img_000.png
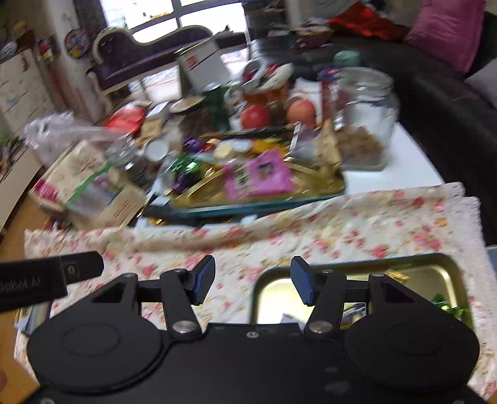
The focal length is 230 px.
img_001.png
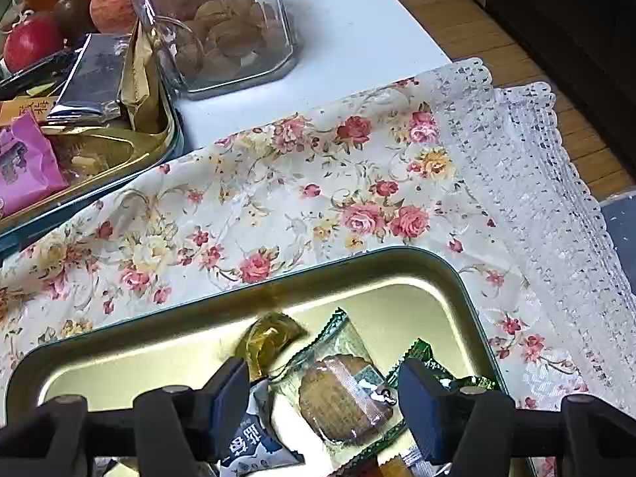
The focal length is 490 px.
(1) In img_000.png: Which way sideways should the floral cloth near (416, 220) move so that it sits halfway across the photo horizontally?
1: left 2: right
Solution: 1
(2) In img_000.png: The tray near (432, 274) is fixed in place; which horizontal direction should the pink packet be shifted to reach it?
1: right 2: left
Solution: 1
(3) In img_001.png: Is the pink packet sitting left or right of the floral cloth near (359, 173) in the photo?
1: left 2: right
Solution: 1
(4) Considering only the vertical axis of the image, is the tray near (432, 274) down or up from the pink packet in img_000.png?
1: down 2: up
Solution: 1
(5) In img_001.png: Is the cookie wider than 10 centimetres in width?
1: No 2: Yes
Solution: 1
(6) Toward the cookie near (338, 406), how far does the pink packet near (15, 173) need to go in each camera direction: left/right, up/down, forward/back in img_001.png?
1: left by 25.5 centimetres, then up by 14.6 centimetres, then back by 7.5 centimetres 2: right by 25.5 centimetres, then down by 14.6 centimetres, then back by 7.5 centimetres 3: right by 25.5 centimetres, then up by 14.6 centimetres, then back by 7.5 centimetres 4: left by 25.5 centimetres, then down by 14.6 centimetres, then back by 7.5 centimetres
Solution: 2
